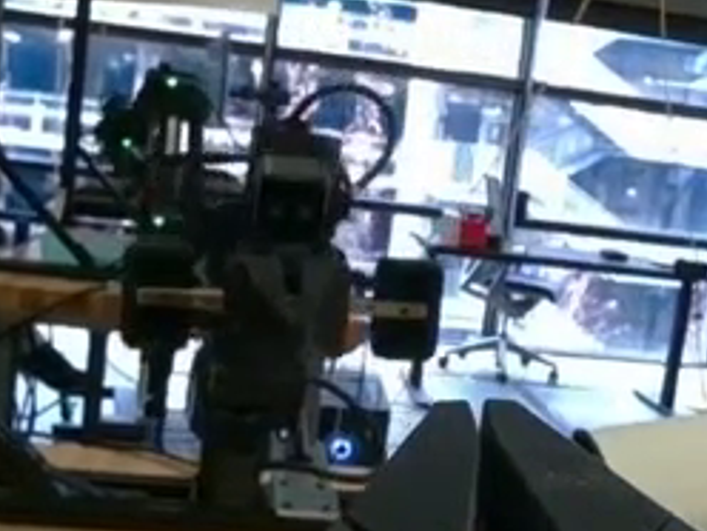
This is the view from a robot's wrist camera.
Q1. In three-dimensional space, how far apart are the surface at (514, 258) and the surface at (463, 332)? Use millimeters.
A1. About 460 millimeters.

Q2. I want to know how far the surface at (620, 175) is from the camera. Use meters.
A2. About 4.491 meters.

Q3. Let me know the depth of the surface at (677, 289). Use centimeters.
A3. It's 451.2 centimeters away.

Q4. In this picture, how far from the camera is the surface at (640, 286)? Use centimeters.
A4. About 450.4 centimeters.

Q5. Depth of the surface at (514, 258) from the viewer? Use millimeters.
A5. Looks like 4327 millimeters.

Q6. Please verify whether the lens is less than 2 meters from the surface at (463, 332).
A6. no

